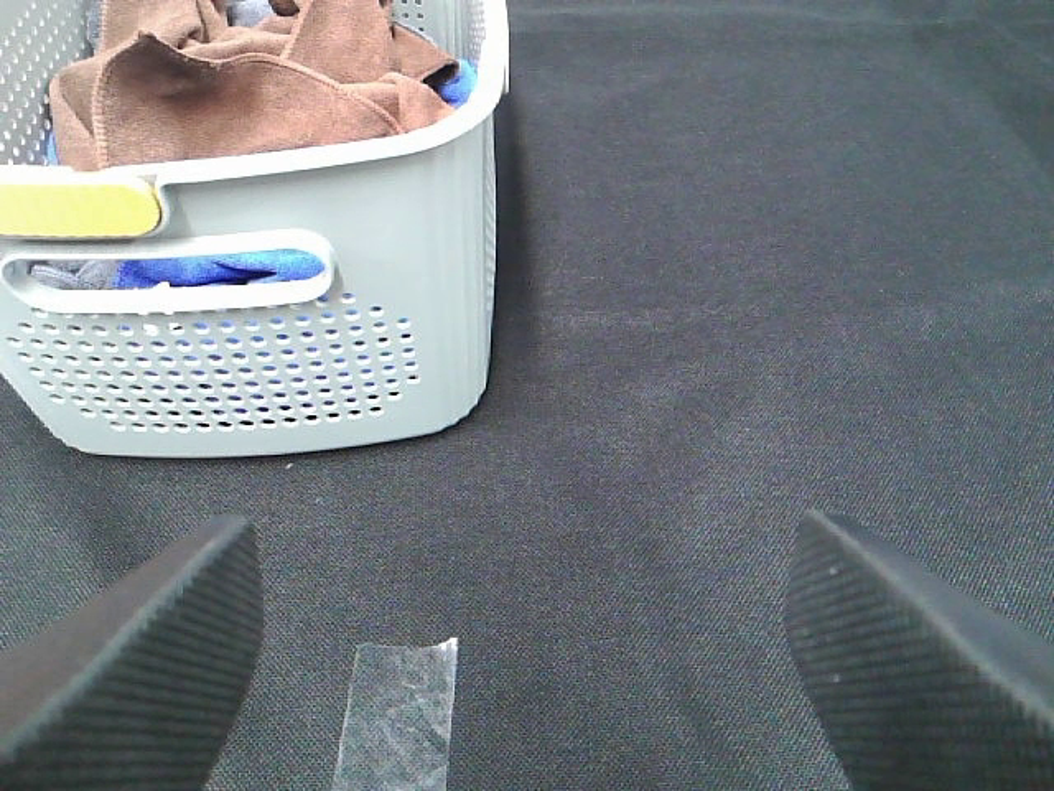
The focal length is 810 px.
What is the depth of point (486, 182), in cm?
35.5
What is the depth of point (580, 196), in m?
0.564
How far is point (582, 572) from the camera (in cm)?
38.4
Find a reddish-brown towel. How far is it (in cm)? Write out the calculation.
Pixel: (265, 74)
Endpoints: (49, 90), (440, 49)
Apparent size = √((440 − 49)² + (90 − 49)²) = 393 px
True size ≈ 23.8 cm
Depth = focal length × true size ÷ apparent size = 810 × 23.8 ÷ 393 = 49.1 cm
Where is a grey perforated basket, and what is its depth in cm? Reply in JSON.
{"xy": [381, 330], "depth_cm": 35.4}
